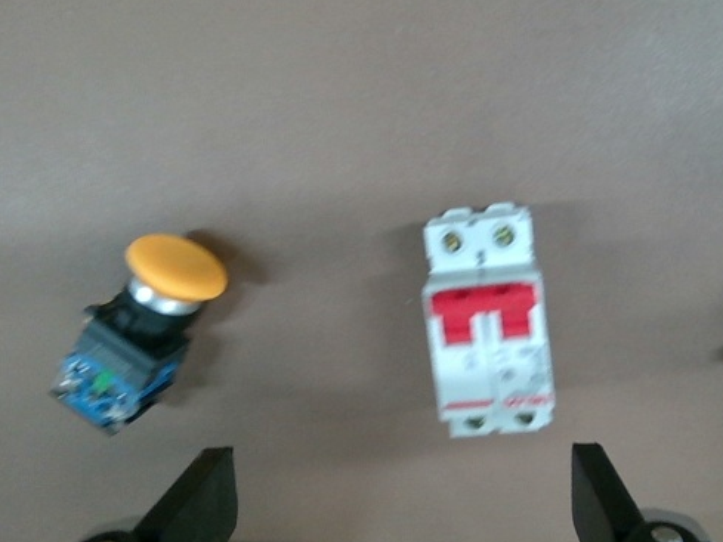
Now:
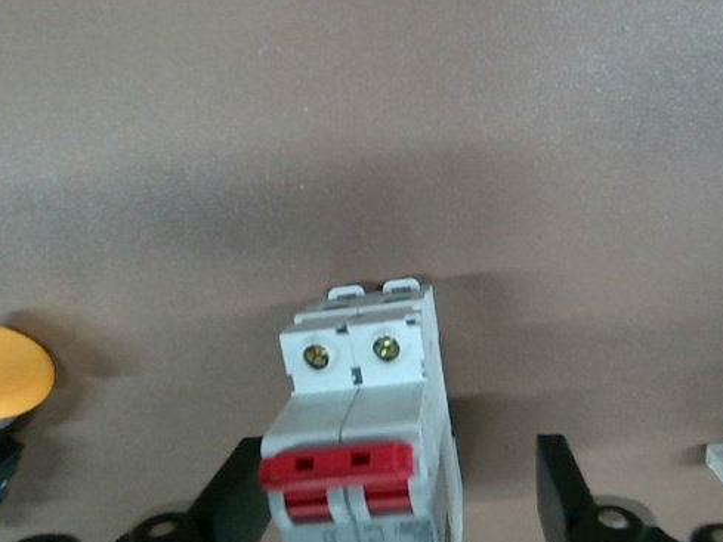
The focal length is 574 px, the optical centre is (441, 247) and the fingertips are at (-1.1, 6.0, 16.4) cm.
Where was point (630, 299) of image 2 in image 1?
[678, 224]
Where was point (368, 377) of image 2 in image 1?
[490, 258]
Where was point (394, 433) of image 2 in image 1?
[522, 279]
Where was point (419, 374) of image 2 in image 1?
[528, 255]
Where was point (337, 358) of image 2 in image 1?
[468, 243]
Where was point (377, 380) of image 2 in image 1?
[496, 260]
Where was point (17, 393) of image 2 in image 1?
[208, 283]
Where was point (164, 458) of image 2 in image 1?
[303, 351]
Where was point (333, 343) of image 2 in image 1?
[465, 232]
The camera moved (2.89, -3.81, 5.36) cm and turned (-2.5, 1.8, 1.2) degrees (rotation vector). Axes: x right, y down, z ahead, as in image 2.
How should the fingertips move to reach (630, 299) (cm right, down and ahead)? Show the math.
Same point in image 1: (678, 224)
Lens distortion: small
Corrected for the turn = (678, 224) rotated by (2.5, -1.8, -1.2) degrees = (657, 195)
Disparity in y = 195 - 299 = -104 px
Pixels from centre = 195 - 247 = -52 px
Depth = (focal length · move down - pixels from centre · move ahead) / disparity = (574 · (-3.81) - (-52) · 5.36) / (-104) = (-2186.94 - (-278.72)) / (-104) = -1908.22 / (-104) = 18.3 cm
Right of the camera = (x - centre x) · depth / focal length = (630 - 441) · 18.3 / 574 = 6.0 cm
Down from the camera = (y - centre y) · depth / focal length = (299 - 247) · 18.3 / 574 = 1.7 cm
Offset = (right, down, depth) - fingertips = (6.0, 1.7, 18.3) - (-1.1, 6.0, 16.4) = (7.1, -4.3, 1.9) cm
Between the fingers? no
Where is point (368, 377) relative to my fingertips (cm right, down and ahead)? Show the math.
Same point in image 1: (490, 258)
Lens distortion: small
Corrected for the turn = (490, 258) rotated by (2.5, -1.8, -1.2) degrees = (472, 232)
Disparity in y = 232 - 377 = -145 px
Pixels from centre = 232 - 247 = -15 px
Depth = (focal length · move down - pixels from centre · move ahead) / disparity = (574 · (-3.81) - (-15) · 5.36) / (-145) = (-2186.94 - (-80.4)) / (-145) = -2106.54 / (-145) = 14.5 cm
Right of the camera = (x - centre x) · depth / focal length = (368 - 441) · 14.5 / 574 = -1.8 cm
Down from the camera = (y - centre y) · depth / focal length = (377 - 247) · 14.5 / 574 = 3.3 cm
Offset = (right, down, depth) - fingertips = (-1.8, 3.3, 14.5) - (-1.1, 6.0, 16.4) = (-0.7, -2.7, -1.9) cm
Between the fingers? no
